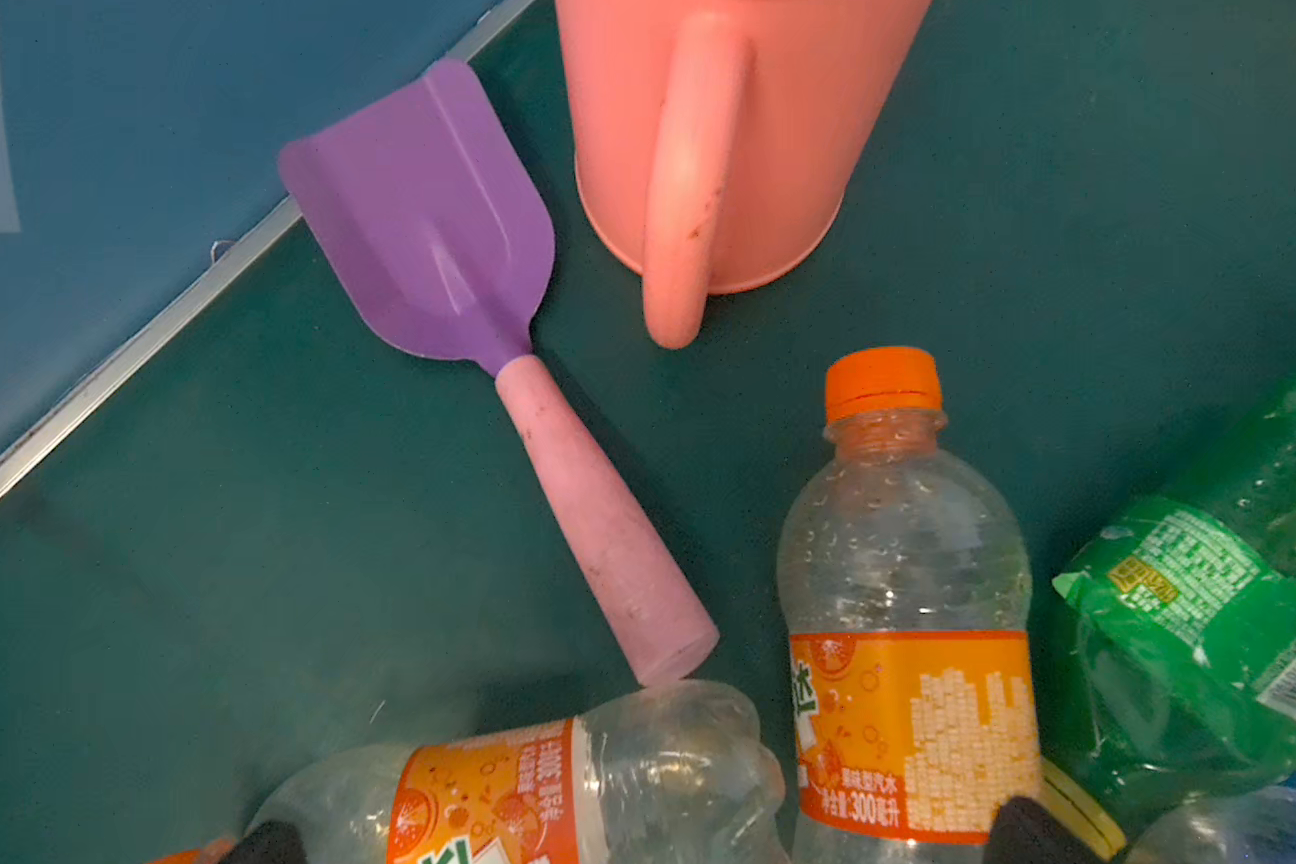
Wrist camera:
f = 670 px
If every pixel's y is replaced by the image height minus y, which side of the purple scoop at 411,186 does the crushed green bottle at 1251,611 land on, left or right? right
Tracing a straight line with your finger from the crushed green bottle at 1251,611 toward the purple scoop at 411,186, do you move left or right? left
